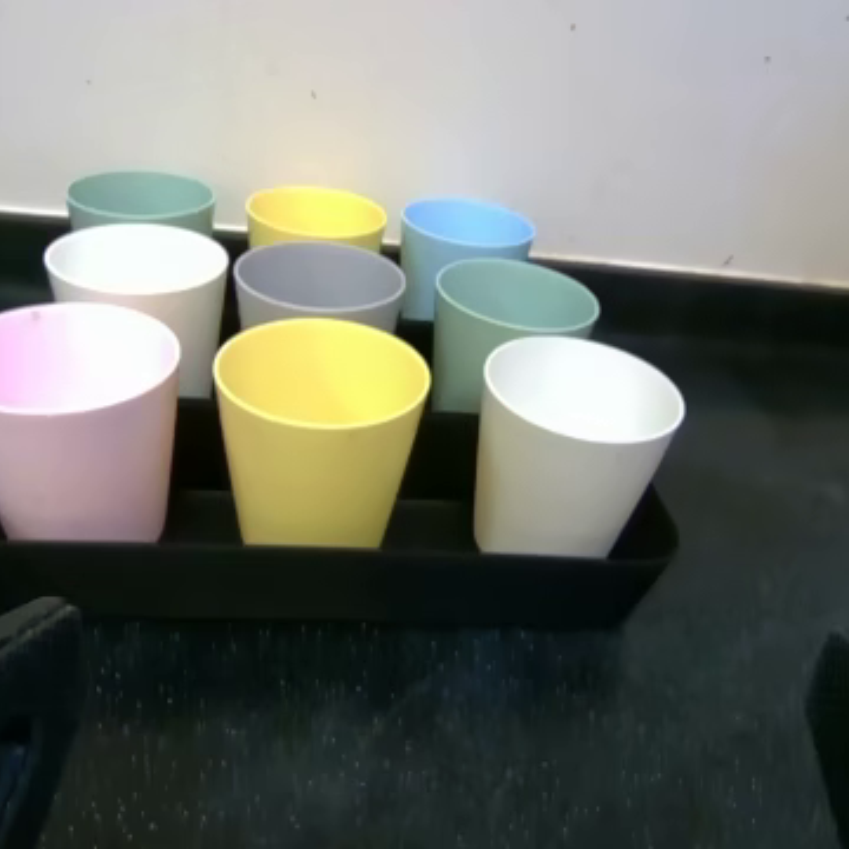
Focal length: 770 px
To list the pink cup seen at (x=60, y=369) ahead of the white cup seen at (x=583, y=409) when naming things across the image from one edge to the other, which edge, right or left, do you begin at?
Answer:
left
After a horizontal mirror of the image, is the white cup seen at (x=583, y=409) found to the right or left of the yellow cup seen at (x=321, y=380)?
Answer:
left
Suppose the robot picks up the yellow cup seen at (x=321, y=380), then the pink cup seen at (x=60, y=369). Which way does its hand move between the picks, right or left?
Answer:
left
